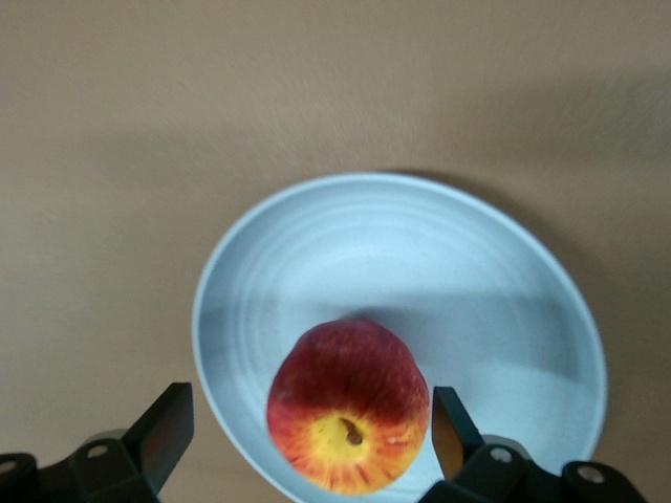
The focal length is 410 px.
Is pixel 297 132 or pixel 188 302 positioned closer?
pixel 297 132

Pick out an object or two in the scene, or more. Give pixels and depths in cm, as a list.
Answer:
- small red-and-yellow apple (346, 419): 16.3 cm
- round light blue plate (503, 293): 18.4 cm

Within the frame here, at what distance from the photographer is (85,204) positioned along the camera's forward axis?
0.26 m

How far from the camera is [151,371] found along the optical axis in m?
0.28

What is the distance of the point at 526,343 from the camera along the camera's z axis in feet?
0.61

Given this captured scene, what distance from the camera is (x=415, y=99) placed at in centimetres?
17.9

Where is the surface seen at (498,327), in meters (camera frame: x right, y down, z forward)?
(0.075, 0.034, 0.190)

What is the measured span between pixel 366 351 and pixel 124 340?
19.6 centimetres

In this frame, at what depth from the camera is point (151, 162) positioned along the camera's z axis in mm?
231

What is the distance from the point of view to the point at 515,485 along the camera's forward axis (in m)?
0.10

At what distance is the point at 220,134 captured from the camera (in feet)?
0.70

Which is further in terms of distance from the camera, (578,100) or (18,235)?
(18,235)

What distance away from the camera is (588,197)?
170mm

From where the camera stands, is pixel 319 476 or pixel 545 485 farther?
pixel 319 476

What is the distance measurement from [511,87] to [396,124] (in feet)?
0.16

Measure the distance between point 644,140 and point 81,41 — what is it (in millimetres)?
280

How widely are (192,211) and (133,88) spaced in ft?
0.24

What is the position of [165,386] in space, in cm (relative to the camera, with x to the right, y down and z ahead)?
(-12.1, 9.1, 28.1)
